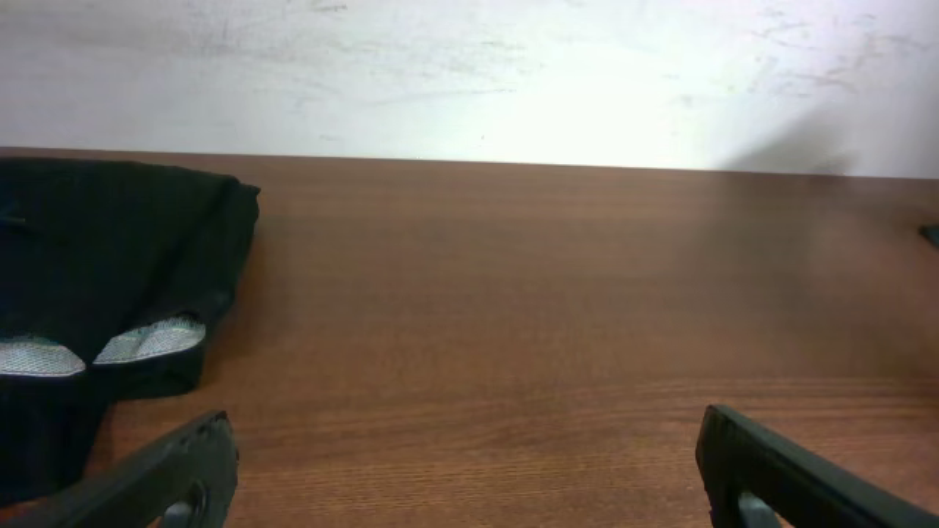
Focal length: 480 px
how far do the fingers have to go forward to get to the black garment seen at (125, 233)
In millimetres, please.
222 mm

how much do we shift the wrist sideways to center the fingers on the black garment seen at (125, 233)
In millimetres, please.
231 mm to the left

